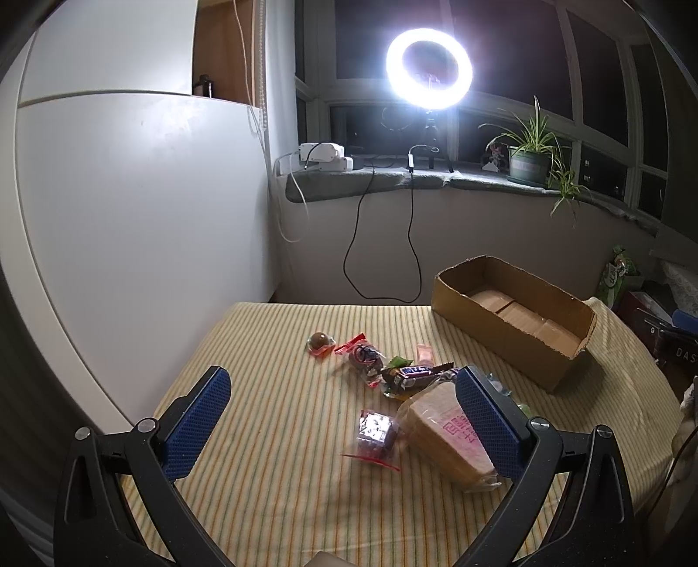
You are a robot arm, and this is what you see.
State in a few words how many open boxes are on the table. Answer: one open box
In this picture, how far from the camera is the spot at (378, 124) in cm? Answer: I'd say 122.2 centimeters.
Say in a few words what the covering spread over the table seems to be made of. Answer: striped fabric
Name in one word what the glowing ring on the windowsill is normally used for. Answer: lighting
